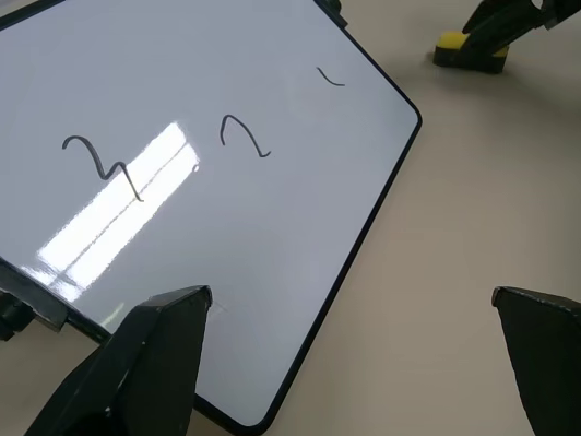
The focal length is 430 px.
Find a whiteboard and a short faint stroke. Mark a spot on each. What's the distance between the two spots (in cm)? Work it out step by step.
Whiteboard: pixel (257, 130), depth: about 21.4 cm
Short faint stroke: pixel (227, 117), depth: about 20.7 cm
Offset in the image plane: about 1.4 cm
Depth offset = 21.4 - 20.7 = 0.7 cm
Straight-line distance = sqrt(offset in the image plane^2 + depth offset^2) = sqrt(1.4^2 + 0.7^2) = 1.6 cm
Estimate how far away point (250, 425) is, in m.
0.168
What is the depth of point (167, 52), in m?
0.198
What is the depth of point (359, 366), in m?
0.188
